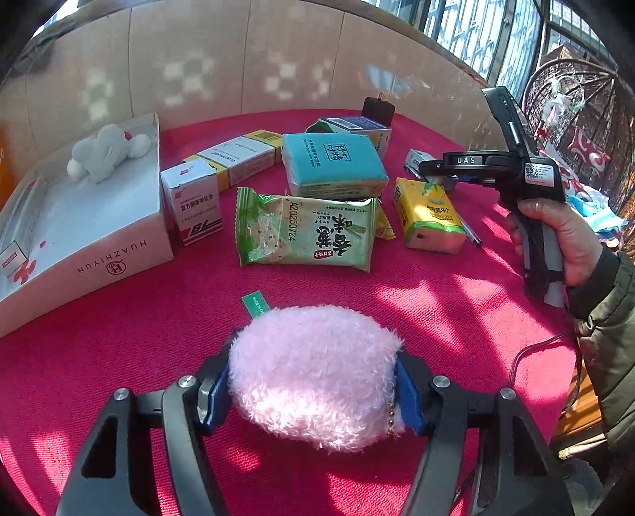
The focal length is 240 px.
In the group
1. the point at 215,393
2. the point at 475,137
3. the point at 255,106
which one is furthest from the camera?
the point at 475,137

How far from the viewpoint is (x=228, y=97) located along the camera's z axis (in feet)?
1.09

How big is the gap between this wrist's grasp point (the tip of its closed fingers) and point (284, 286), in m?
0.04

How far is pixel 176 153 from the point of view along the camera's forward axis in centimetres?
25.2

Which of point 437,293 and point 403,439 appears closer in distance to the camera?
point 403,439

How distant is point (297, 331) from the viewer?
88 millimetres

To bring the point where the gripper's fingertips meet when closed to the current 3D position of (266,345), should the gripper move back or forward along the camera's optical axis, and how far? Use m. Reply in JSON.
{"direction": "back", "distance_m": 0.045}

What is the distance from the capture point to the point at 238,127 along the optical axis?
0.32 meters

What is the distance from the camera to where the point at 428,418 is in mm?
61

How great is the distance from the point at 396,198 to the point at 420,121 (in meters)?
0.65

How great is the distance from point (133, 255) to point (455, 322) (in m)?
0.22

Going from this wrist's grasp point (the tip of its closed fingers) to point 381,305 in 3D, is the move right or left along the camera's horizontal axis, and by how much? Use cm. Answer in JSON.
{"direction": "right", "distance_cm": 4.3}

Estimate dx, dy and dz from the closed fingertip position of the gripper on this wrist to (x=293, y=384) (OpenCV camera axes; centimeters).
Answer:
(-0.7, 0.5, -5.4)

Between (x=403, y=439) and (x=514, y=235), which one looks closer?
(x=403, y=439)

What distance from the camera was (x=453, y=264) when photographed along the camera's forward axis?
7.38 inches

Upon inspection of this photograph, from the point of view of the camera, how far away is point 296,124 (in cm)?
35.3

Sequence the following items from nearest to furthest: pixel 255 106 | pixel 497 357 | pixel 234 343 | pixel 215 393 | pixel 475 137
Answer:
pixel 215 393
pixel 234 343
pixel 497 357
pixel 255 106
pixel 475 137

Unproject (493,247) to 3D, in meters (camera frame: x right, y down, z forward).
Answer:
(0.197, -0.025, 0.217)

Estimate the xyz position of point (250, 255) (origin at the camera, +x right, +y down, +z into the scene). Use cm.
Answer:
(-4.2, -0.9, 15.5)

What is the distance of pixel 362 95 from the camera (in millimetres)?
472

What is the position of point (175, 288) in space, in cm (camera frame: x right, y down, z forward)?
(-8.8, 1.2, 13.7)

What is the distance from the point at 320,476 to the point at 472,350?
0.412ft

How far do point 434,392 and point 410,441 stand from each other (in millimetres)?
57

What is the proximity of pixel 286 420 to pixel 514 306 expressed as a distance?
214 millimetres

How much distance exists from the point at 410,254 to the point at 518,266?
0.505 feet

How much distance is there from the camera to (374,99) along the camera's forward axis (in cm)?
32.8

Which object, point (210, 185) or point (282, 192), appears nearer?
point (210, 185)
